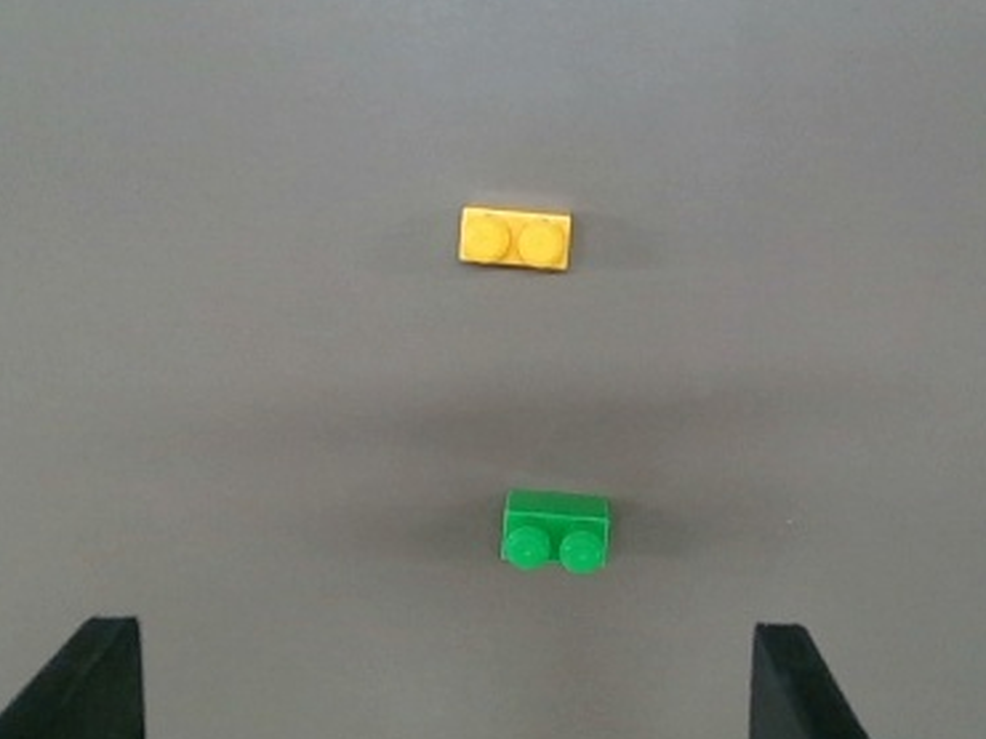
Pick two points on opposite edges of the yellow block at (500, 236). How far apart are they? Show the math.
Physical span ≈ 6.1 cm
Opposite edges: (462, 233), (569, 243)
Apparent span = √((569 − 462)² + (243 − 233)²) = 107 px
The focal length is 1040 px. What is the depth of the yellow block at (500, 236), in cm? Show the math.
Depth = focal length × physical span / apparent span = 1040 × 6.1 / 107 = 59.3 cm
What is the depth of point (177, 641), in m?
0.679
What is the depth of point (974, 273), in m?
0.624
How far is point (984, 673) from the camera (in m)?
0.662
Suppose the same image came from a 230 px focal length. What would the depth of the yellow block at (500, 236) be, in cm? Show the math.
Depth = focal length × physical span / apparent span = 230 × 6.1 / 107 = 13.1 cm
